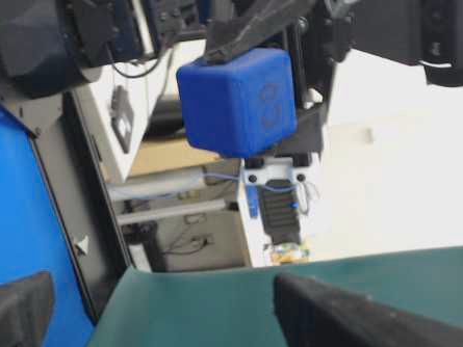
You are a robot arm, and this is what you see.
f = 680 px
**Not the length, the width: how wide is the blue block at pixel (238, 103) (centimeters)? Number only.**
5.2

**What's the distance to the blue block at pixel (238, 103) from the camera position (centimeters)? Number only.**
29.4

